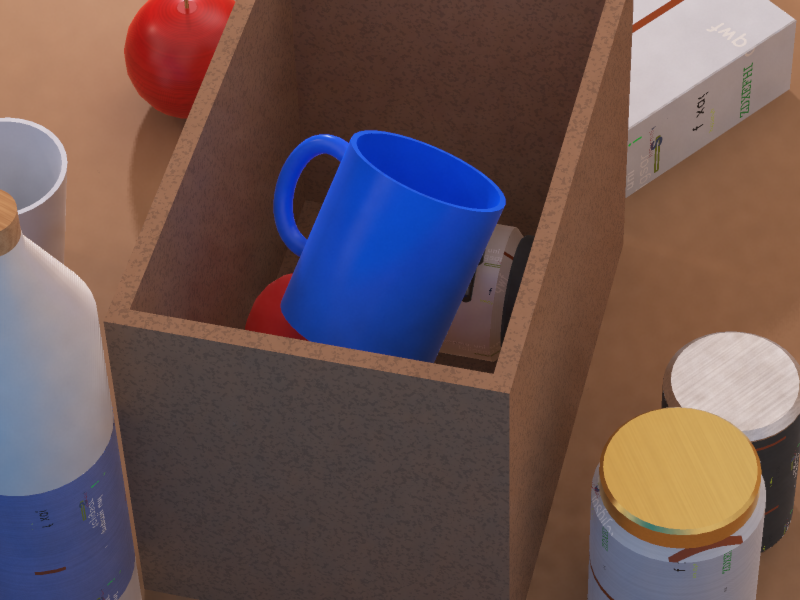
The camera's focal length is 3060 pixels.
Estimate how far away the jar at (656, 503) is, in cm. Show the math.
Real size ≈ 8.6 cm
Edges: (591, 503), (765, 503)
Apparent size = 765 − 591 = 174 px
Depth = focal length × real size / apparent size = 3060 × 8.6 / 174 = 151.2 cm
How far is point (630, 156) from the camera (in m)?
1.788
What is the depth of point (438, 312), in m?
1.527
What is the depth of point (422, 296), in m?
1.515
